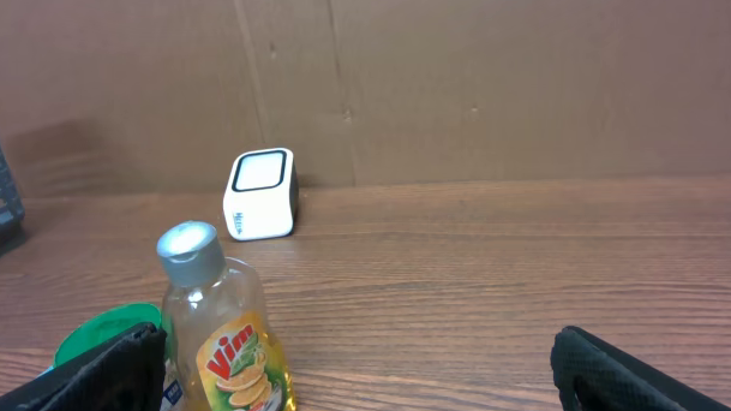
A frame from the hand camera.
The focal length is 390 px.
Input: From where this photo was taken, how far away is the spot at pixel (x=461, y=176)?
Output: 24.1 inches from the camera.
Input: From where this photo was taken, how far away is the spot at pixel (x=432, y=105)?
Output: 22.5 inches from the camera.
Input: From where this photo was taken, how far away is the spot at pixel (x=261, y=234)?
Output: 20.7 inches from the camera.
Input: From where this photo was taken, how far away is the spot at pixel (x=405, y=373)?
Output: 12.1 inches from the camera.
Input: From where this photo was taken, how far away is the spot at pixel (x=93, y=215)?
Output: 26.9 inches from the camera.
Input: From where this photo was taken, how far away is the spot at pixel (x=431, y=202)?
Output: 22.3 inches from the camera.
